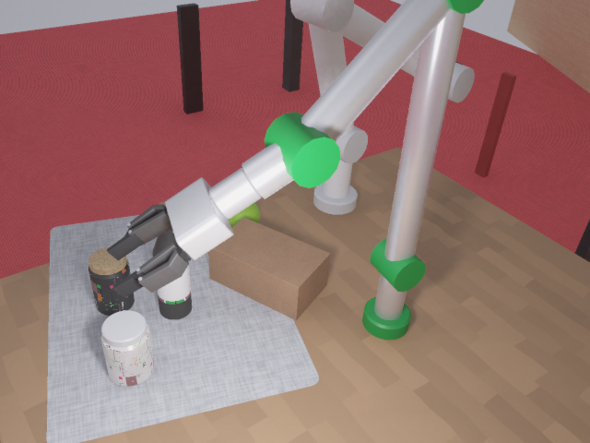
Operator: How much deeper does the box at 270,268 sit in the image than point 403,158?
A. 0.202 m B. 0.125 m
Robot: A
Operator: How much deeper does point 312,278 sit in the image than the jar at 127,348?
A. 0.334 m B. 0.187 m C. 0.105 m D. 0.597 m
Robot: B
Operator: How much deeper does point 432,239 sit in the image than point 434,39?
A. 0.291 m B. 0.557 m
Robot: B
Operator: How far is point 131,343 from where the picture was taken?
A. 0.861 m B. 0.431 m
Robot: A
